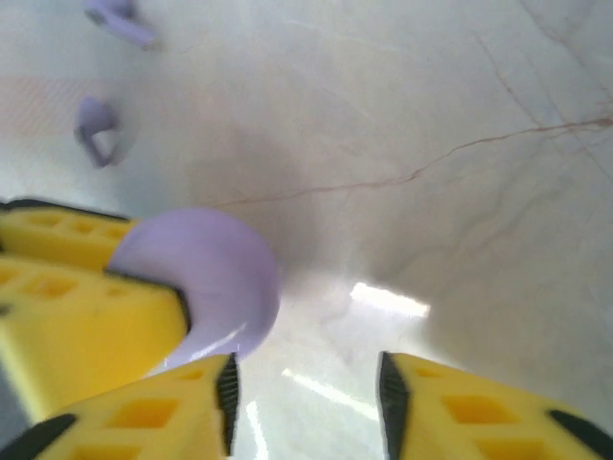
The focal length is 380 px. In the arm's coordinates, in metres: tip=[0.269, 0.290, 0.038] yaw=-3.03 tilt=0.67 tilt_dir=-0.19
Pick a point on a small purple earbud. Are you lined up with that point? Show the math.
Small purple earbud: pixel (118, 18)
Going straight down, the gripper lands at: (359, 330)
Error right in the image: about -0.090 m
Error up in the image: about 0.097 m
Image right, in the arm's axes = (cos(yaw), sin(yaw)) = (cos(-3.03), sin(-3.03)) = (-0.994, -0.111)
Image up, in the arm's axes = (-sin(yaw), cos(yaw)) = (0.111, -0.994)
Move = error right * image right + error up * image up = -0.090 * (-0.994, -0.111) + 0.097 * (0.111, -0.994) = (0.100, -0.086) m
New position = tip + move = (0.269, 0.290) + (0.100, -0.086) = (0.369, 0.204) m
Distance to move = sqrt(0.100^2 + (-0.086)^2) = 0.132 m
Lined up (within 0.02 m)? 0.132 >= 0.02, so no
